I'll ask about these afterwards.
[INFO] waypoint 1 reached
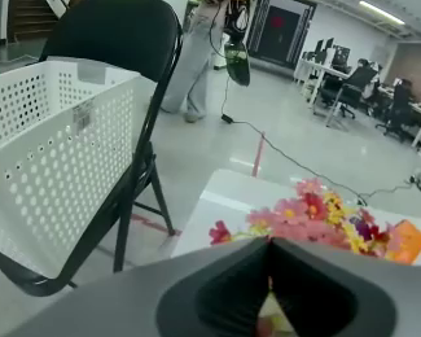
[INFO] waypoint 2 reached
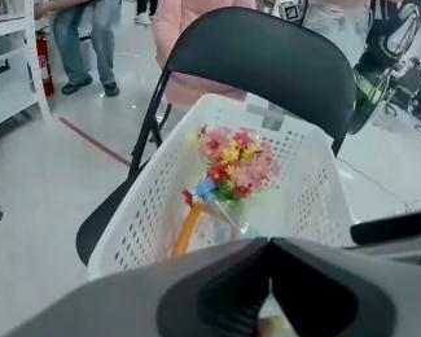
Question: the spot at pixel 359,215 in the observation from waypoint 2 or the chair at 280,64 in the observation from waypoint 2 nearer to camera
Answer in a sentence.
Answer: Of the spot at pixel 359,215 in the observation from waypoint 2 and the chair at 280,64 in the observation from waypoint 2, nearest the camera position is the chair at 280,64 in the observation from waypoint 2.

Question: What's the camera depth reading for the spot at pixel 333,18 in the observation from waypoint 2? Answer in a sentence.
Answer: Measured from the camera, the spot at pixel 333,18 in the observation from waypoint 2 is 0.37 metres away.

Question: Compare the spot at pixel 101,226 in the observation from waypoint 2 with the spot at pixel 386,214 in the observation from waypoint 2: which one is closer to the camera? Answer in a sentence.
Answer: Of the spot at pixel 101,226 in the observation from waypoint 2 and the spot at pixel 386,214 in the observation from waypoint 2, the camera is closer to the spot at pixel 101,226 in the observation from waypoint 2.

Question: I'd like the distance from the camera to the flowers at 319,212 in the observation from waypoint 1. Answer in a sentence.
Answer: The picture puts the flowers at 319,212 in the observation from waypoint 1 at a depth of 0.17 metres.

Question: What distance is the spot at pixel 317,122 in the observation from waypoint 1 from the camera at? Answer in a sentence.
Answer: Judging by eye, the spot at pixel 317,122 in the observation from waypoint 1 is 2.29 metres from the camera.

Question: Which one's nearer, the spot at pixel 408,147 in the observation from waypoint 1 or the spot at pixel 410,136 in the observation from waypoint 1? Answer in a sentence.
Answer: Of the spot at pixel 408,147 in the observation from waypoint 1 and the spot at pixel 410,136 in the observation from waypoint 1, the lower depth value goes to the spot at pixel 408,147 in the observation from waypoint 1.

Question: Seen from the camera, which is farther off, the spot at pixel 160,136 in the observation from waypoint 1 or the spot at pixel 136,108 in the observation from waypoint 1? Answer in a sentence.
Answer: Between the spot at pixel 160,136 in the observation from waypoint 1 and the spot at pixel 136,108 in the observation from waypoint 1, the one lying at greater depth is the spot at pixel 136,108 in the observation from waypoint 1.

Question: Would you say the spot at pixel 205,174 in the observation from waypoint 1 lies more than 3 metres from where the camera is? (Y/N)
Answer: N.

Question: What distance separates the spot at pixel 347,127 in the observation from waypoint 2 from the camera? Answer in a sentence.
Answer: The distance between the lens and the spot at pixel 347,127 in the observation from waypoint 2 is 0.33 metres.

